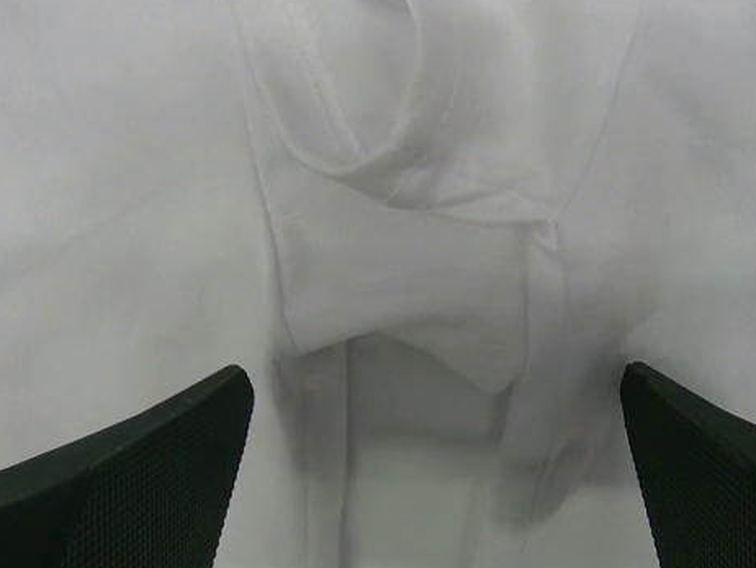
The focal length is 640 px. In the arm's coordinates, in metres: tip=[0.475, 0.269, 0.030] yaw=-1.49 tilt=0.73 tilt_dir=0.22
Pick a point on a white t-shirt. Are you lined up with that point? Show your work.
White t-shirt: at (426, 161)
Where the gripper would land if lowered vertically: (437, 370)
Error right in the image: about -0.002 m
Error up in the image: about 0.050 m
Image right, in the arm's axes = (cos(yaw), sin(yaw)) = (cos(-1.49), sin(-1.49)) = (0.081, -0.997)
Image up, in the arm's axes = (-sin(yaw), cos(yaw)) = (0.997, 0.081)
Move = error right * image right + error up * image up = -0.002 * (0.081, -0.997) + 0.050 * (0.997, 0.081) = (0.050, 0.006) m
Goal = tip + move = (0.475, 0.269) + (0.050, 0.006) = (0.525, 0.275) m
Distance to move = sqrt(0.050^2 + 0.006^2) = 0.050 m
Lined up (within 0.02 m)? 0.050 >= 0.02, so no
